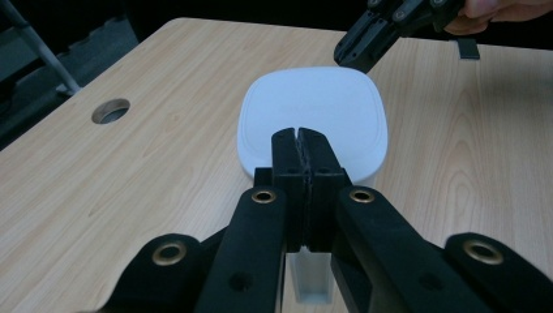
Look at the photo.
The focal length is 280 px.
dist the spot at (x=303, y=88) to the lid at (x=313, y=118)? In m, please. Just the number. -> 0.028
Guess how far the lid at (x=313, y=118) is from the lens. In m, please. Just the number. -> 0.136
How far back from the lens is the spot at (x=304, y=112)? In m, please. Just the number. -> 0.140
what's the real distance the spot at (x=451, y=217) to the spot at (x=51, y=63)
In m, please. Just the number. -> 1.737
Let me know the depth of the spot at (x=377, y=261). In m, please. Just the number. -> 0.054
